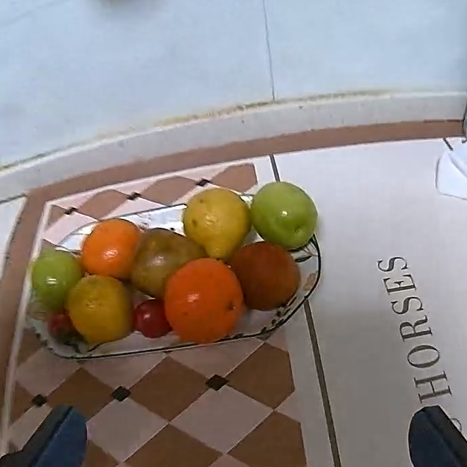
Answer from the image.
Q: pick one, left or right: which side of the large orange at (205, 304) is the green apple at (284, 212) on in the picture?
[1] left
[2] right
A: [2] right
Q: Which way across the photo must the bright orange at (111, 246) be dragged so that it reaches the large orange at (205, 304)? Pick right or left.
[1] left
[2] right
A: [2] right
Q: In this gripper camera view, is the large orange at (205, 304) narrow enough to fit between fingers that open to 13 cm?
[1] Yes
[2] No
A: [1] Yes
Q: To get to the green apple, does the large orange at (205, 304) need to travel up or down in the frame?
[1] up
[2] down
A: [1] up
